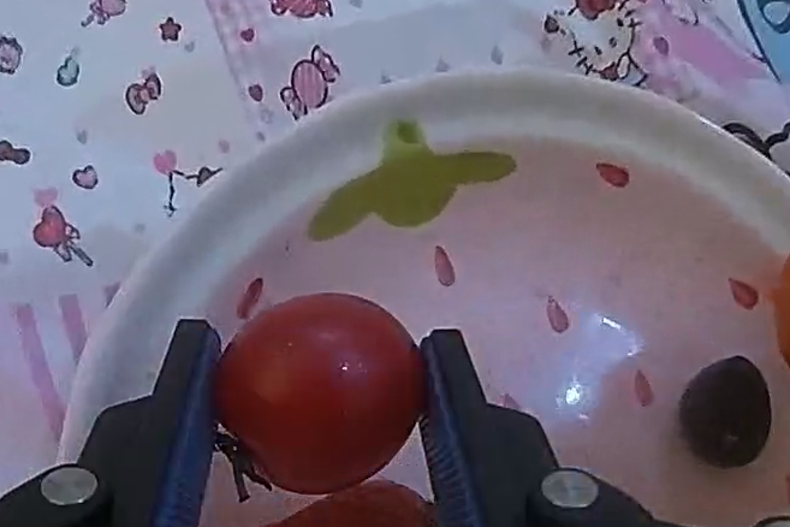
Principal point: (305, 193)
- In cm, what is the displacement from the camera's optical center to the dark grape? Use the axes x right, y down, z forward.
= [9.4, 5.7, 14.5]
